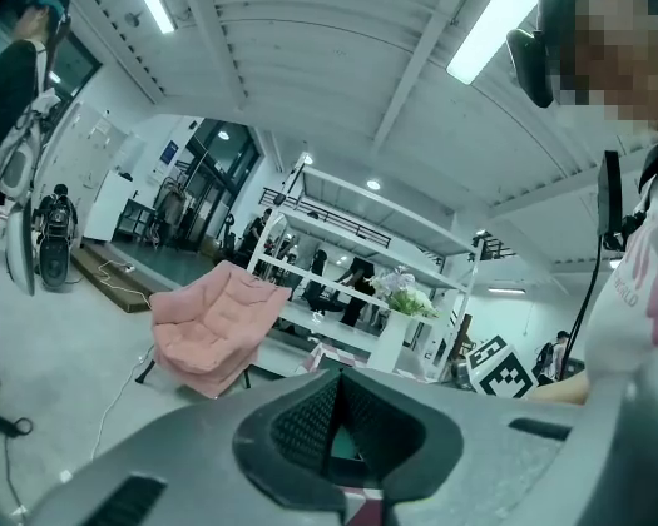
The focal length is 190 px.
<question>Determine whether the point at (331, 100) is located at a distance greater than 3 m from the camera. (Y/N)</question>
<answer>N.</answer>
<question>Is the camera closer to the pink armchair at (216, 327) than to the point at (433, 198)? (Y/N)</question>
<answer>Y.</answer>
<question>Depth comparison between the point at (407, 157) and the point at (262, 142): which is farther? Use a full sentence.</question>
<answer>Between the point at (407, 157) and the point at (262, 142), the more distant from the lens is the point at (262, 142).</answer>
<question>Give the depth of the point at (262, 333) relative to the camera. Roughly is fine. Use a full sentence.</question>
<answer>Measured from the camera, the point at (262, 333) is 1.0 m away.</answer>
